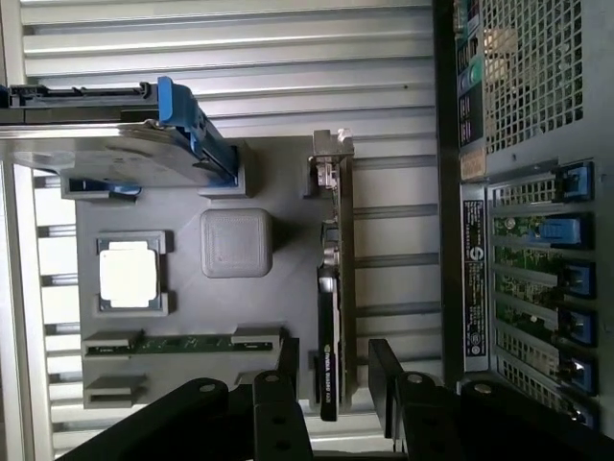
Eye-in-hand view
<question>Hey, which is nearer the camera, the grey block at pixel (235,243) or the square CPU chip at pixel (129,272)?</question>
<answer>the grey block</answer>
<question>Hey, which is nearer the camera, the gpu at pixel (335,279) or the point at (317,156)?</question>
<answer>the point at (317,156)</answer>
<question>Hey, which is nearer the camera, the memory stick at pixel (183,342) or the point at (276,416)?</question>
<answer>the point at (276,416)</answer>
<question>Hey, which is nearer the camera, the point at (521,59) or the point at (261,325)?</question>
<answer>the point at (521,59)</answer>
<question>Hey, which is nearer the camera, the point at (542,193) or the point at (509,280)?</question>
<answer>the point at (542,193)</answer>
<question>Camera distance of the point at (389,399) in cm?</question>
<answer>11.3 centimetres</answer>
